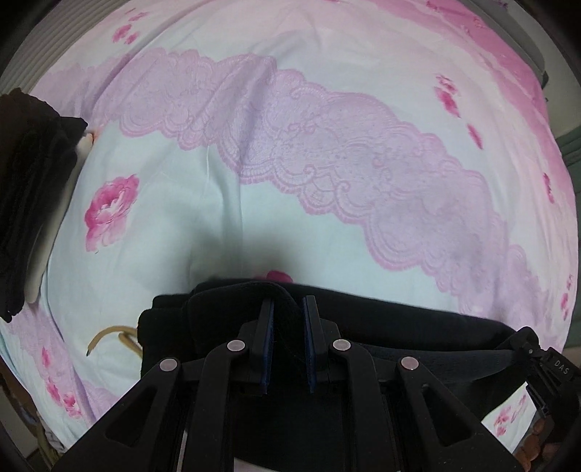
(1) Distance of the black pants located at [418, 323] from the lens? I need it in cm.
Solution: Approx. 14.3 cm.
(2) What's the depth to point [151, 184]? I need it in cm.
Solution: Approx. 15.4 cm.
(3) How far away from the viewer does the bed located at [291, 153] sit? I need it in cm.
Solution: Approx. 16.7 cm.
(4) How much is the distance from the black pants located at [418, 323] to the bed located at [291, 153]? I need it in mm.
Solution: Approx. 167 mm.
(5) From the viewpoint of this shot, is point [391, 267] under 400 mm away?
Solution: Yes.
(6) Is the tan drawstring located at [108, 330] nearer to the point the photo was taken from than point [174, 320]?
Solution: No.
